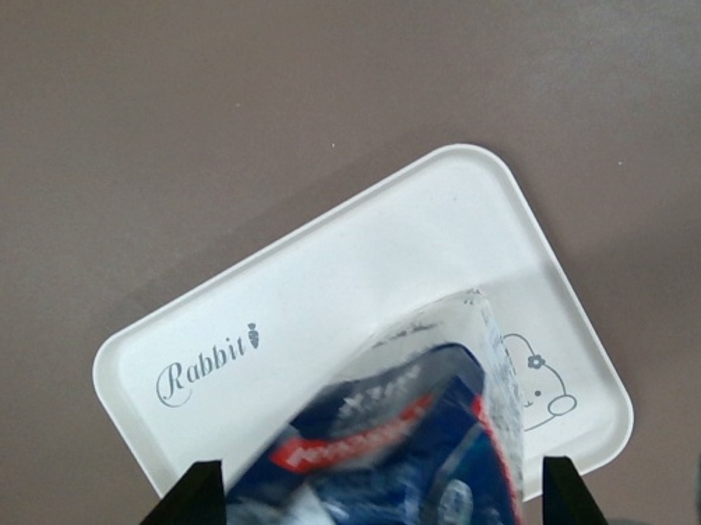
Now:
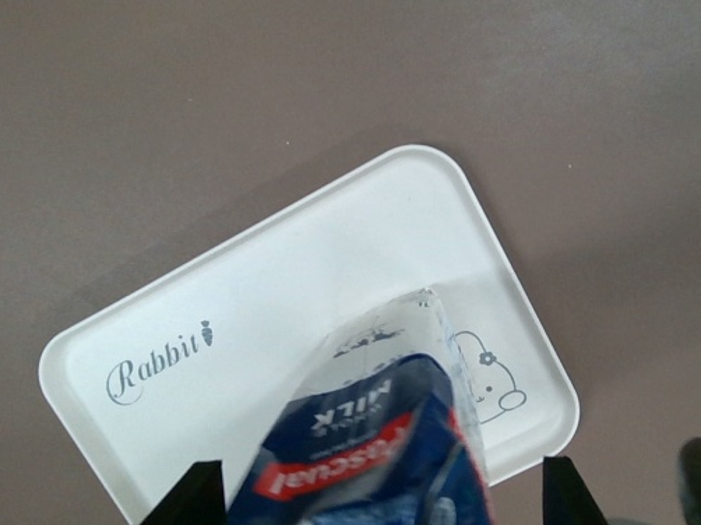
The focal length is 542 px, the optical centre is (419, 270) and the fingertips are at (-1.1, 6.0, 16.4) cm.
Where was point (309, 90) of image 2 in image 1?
[354, 92]
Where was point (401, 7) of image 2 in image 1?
[446, 7]
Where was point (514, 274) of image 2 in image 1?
[563, 274]
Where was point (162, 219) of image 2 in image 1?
[210, 223]
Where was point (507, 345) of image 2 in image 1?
[557, 348]
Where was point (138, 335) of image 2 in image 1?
[187, 338]
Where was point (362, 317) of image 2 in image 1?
[407, 316]
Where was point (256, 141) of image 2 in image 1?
[302, 144]
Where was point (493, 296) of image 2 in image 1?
[542, 297]
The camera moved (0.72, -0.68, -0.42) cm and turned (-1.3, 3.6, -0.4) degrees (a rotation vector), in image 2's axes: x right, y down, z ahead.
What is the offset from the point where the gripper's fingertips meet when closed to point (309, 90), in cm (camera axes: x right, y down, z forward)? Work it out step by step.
Same point in image 1: (354, 92)
Lens distortion: small
Corrected for the turn = (354, 92) rotated by (1.3, -3.6, 0.4) degrees = (320, 76)
Disparity in y = 76 - 90 = -14 px
Pixels from centre = 76 - 270 = -194 px
Depth = (focal length * move down - pixels from centre * move ahead) / disparity = (542 * (-0.68) - (-194) * (-0.42)) / (-14) = (-368.56 - 81.48) / (-14) = -450.04 / (-14) = 32.1 cm
Right of the camera = (x - centre x) * depth / focal length = (309 - 419) * 32.1 / 542 = -6.5 cm
Down from the camera = (y - centre y) * depth / focal length = (90 - 270) * 32.1 / 542 = -10.7 cm
From the fingertips = (right, down, depth) - fingertips = (-6.5, -10.7, 32.1) - (-1.1, 6.0, 16.4) = (-5.4, -16.7, 15.7) cm
Is that point where the fingertips would close? no
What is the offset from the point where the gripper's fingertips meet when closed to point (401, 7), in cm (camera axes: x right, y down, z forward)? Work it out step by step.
Same point in image 1: (446, 7)
Lens distortion: small
Corrected for the turn = (446, 7) rotated by (1.3, -3.6, 0.4) degrees = (414, -8)
Disparity in y = -8 - 7 = -15 px
Pixels from centre = -8 - 270 = -278 px
Depth = (focal length * move down - pixels from centre * move ahead) / disparity = (542 * (-0.68) - (-278) * (-0.42)) / (-15) = (-368.56 - 116.76) / (-15) = -485.32 / (-15) = 32.4 cm
Right of the camera = (x - centre x) * depth / focal length = (401 - 419) * 32.4 / 542 = -1.1 cm
Down from the camera = (y - centre y) * depth / focal length = (7 - 270) * 32.4 / 542 = -15.7 cm
From the fingertips = (right, down, depth) - fingertips = (-1.1, -15.7, 32.4) - (-1.1, 6.0, 16.4) = (0.0, -21.7, 16.0) cm
Is that point where the fingertips would close? no
